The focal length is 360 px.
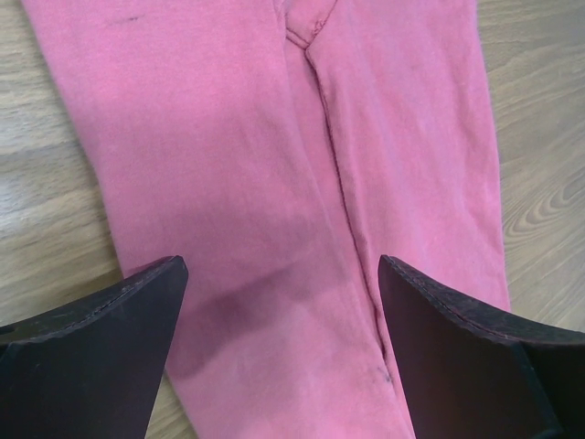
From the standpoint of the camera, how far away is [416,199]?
218 mm

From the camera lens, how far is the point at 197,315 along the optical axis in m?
0.15

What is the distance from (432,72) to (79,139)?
19.6 cm

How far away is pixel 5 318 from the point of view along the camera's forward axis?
0.411ft

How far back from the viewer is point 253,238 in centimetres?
16.2

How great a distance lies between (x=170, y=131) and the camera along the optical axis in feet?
0.47

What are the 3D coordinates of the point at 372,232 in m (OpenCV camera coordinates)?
(0.043, 0.004, 0.198)

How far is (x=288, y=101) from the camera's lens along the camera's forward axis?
16.5 centimetres

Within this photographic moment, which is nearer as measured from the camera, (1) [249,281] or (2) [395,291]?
(2) [395,291]

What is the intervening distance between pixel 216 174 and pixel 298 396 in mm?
118

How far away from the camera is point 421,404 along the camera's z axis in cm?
10.2

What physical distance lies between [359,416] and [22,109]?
0.706 ft

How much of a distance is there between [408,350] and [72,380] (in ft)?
0.30

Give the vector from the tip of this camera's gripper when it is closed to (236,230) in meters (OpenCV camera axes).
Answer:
(-0.020, -0.014, 0.008)

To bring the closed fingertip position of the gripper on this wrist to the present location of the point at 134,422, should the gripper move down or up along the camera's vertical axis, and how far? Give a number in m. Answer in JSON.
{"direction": "down", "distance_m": 0.042}

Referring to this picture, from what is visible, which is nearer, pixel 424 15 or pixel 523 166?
pixel 424 15

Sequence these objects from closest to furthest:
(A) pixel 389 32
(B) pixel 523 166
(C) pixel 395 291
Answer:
(C) pixel 395 291 → (A) pixel 389 32 → (B) pixel 523 166

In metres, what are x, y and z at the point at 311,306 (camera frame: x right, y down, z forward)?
(0.008, 0.042, 0.181)

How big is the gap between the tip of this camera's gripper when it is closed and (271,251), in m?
0.02

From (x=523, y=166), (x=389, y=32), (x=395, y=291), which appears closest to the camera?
(x=395, y=291)

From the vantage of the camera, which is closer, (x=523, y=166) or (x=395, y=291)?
(x=395, y=291)

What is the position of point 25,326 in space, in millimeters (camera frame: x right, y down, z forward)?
(-59, 22, 78)

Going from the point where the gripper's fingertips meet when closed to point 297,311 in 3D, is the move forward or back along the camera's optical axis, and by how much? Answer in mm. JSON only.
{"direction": "forward", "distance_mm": 28}

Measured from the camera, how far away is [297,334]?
17.8 centimetres

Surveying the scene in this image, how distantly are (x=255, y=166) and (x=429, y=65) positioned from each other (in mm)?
134

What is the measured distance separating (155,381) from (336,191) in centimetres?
12.3

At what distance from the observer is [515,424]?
0.06 m
